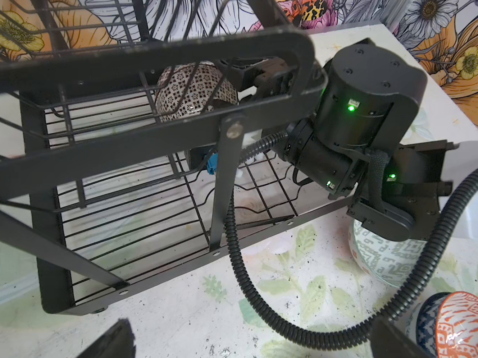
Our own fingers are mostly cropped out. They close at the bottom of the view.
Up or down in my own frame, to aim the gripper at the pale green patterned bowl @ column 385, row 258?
It's down in the gripper's frame.

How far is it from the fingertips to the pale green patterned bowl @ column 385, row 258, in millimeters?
approx 329 millimeters

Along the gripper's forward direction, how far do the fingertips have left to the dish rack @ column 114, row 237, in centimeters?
19.1 centimeters more.

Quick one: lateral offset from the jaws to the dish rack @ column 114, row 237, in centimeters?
Close to 17.1 centimeters left.

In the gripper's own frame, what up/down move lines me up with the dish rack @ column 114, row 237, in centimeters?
It's 9.2 centimeters down in the gripper's frame.

